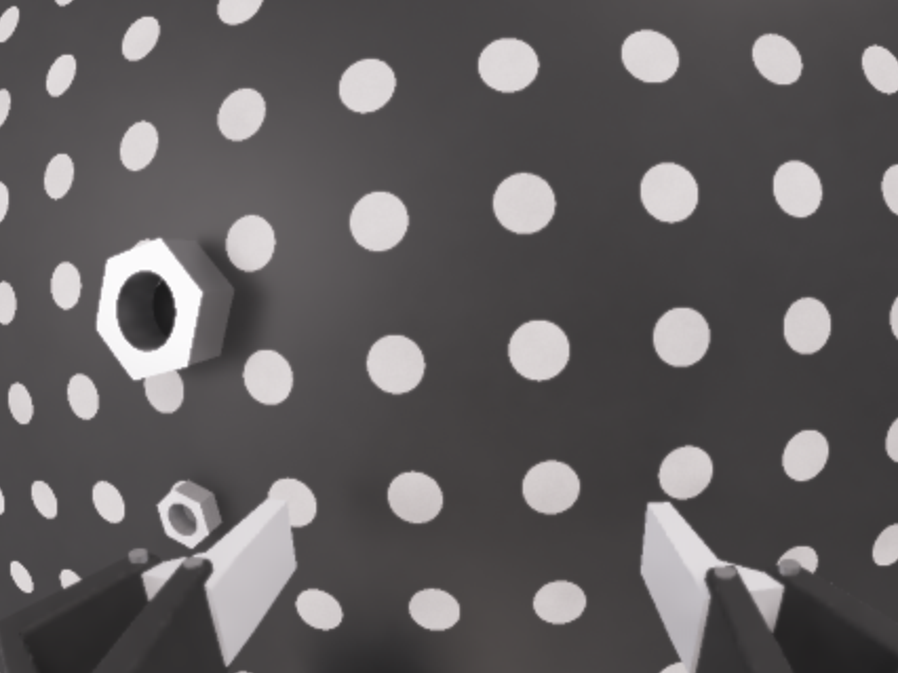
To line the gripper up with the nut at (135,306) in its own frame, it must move sixty-four millimetres up.
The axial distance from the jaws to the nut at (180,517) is twenty-six millimetres.
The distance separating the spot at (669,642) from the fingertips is ninety-two millimetres.
